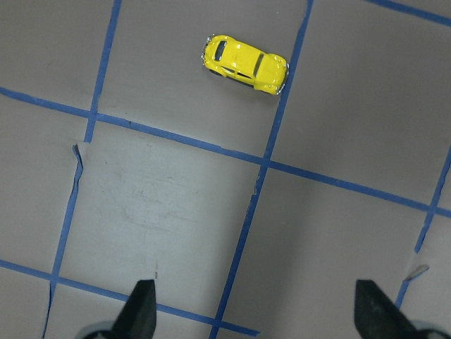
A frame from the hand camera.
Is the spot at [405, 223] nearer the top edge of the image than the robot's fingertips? Yes.
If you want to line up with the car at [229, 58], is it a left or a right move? Going by the photo, left.
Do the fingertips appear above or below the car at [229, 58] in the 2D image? In the 2D image, the fingertips are below the car at [229, 58].
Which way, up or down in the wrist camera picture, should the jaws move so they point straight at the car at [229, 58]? Looks like up.
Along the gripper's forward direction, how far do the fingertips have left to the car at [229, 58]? Roughly 25.9 cm ahead of the tips.
